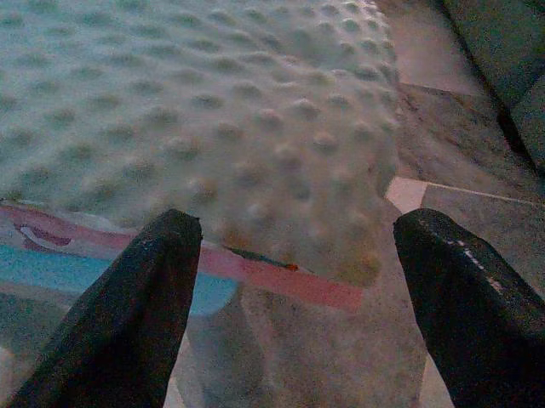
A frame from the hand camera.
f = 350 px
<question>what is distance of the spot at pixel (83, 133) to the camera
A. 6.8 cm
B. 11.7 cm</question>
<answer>B</answer>
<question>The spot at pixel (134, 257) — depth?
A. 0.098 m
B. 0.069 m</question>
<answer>B</answer>
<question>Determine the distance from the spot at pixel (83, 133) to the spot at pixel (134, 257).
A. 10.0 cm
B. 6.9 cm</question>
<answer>B</answer>
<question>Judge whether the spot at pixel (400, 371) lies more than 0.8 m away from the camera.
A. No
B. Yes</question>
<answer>A</answer>
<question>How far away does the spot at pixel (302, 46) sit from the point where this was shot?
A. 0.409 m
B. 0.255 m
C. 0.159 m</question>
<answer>C</answer>
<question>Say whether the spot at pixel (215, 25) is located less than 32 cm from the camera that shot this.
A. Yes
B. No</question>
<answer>A</answer>
